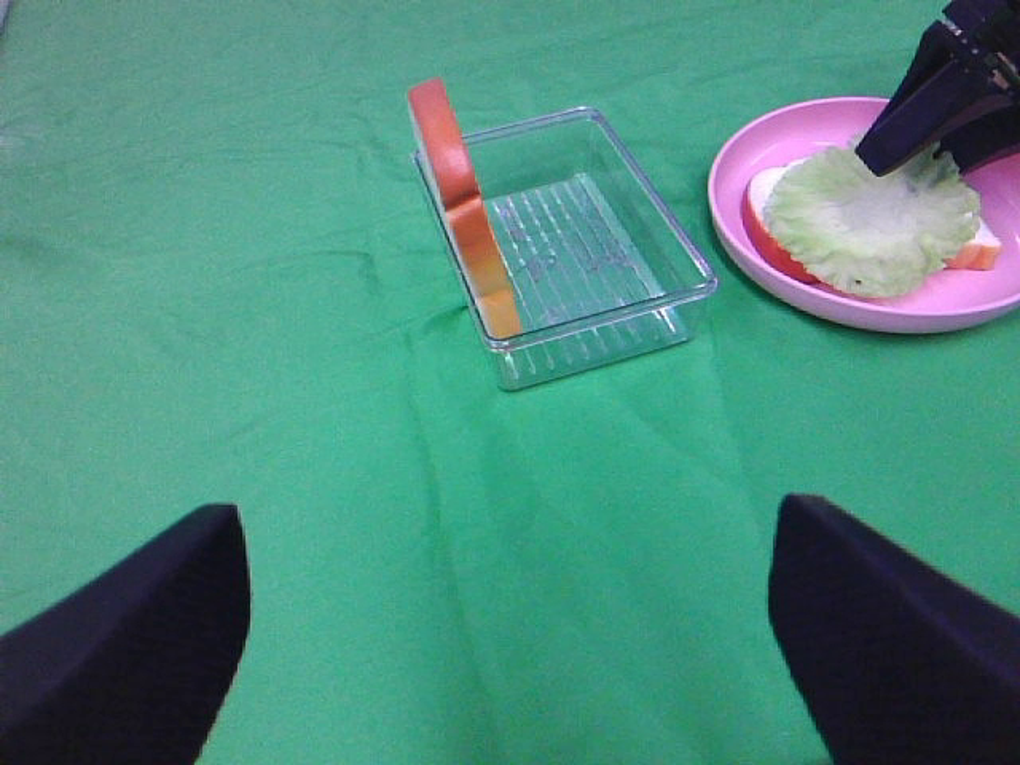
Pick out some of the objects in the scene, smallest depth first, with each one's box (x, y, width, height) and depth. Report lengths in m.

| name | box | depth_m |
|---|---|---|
| bread slice | [408, 78, 115, 261] | 0.398 |
| pink plate | [708, 97, 312, 236] | 0.466 |
| bread slice | [741, 163, 261, 121] | 0.473 |

